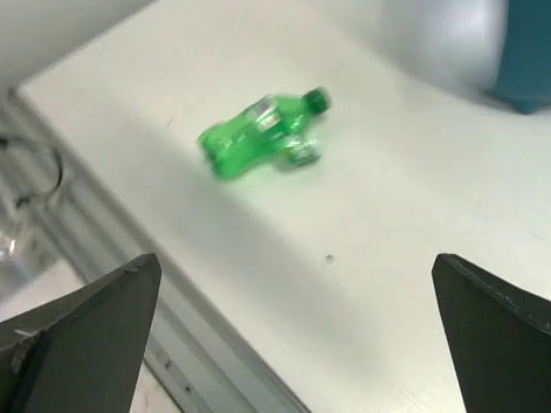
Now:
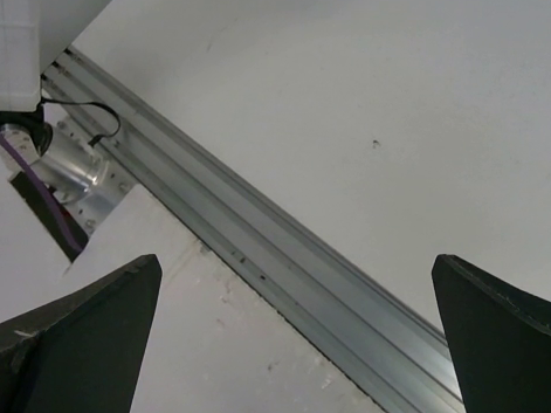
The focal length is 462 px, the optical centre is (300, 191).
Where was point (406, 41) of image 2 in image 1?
[371, 158]
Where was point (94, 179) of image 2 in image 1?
[12, 243]
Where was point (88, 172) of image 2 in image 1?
[6, 233]
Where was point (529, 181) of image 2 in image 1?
hidden
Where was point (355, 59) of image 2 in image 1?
[319, 165]
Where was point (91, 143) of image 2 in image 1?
[17, 201]
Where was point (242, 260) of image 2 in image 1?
[167, 364]
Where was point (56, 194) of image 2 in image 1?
out of view
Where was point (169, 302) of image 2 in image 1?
hidden
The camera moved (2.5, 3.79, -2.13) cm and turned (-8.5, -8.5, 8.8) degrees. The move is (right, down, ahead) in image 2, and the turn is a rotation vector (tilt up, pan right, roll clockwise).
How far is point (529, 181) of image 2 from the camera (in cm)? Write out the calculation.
Same point in image 1: hidden, so can't triangulate
Estimated depth ≈ 41.6 cm
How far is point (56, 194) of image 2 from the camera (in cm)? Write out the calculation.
Same point in image 1: out of view, so can't triangulate
Estimated depth ≈ 57.5 cm
